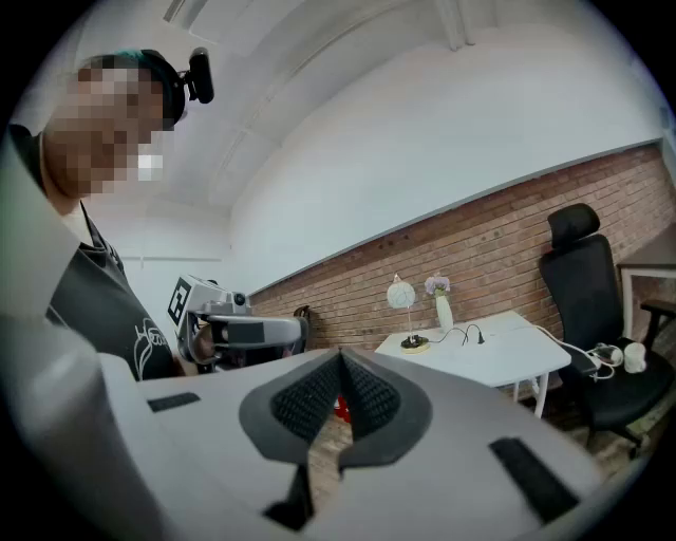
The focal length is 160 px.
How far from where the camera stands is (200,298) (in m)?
0.16

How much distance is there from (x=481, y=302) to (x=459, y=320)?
0.17 meters

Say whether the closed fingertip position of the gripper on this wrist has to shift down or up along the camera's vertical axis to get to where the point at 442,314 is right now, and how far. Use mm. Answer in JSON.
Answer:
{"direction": "down", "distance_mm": 188}

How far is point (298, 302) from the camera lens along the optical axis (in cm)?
167.1

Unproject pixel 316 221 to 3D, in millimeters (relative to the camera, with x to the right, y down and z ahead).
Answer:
(-190, -413, 1304)

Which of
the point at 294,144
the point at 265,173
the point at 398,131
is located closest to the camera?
the point at 398,131

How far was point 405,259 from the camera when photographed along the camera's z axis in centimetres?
102.7

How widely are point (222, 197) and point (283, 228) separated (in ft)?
5.93

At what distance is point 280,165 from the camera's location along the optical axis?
5.437ft

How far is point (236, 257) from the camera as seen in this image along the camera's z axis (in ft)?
7.88

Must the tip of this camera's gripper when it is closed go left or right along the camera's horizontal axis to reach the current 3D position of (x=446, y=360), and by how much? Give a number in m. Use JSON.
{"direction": "right", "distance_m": 0.436}

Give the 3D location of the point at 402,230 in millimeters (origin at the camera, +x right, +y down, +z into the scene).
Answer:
(439, -271, 1033)

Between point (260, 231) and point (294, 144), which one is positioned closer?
point (294, 144)

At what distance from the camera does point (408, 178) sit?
85.9 cm

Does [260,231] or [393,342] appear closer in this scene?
[393,342]

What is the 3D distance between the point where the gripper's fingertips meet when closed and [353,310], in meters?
1.20

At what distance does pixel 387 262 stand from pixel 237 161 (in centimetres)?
236.6

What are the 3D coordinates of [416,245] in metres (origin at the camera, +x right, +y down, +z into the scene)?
(0.511, -0.162, 0.981)

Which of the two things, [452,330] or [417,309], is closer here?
[452,330]

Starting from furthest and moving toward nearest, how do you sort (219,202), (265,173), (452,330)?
(219,202) → (265,173) → (452,330)

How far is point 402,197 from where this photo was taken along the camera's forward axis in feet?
2.91

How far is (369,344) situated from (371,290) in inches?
17.49

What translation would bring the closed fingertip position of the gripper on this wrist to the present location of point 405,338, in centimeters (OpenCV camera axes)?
(42.3, 37.8, 81.1)

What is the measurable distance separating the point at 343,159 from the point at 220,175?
201.3 cm

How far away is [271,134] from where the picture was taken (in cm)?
154.0

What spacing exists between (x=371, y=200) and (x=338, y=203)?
27.3cm

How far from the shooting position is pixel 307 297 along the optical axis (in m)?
1.58
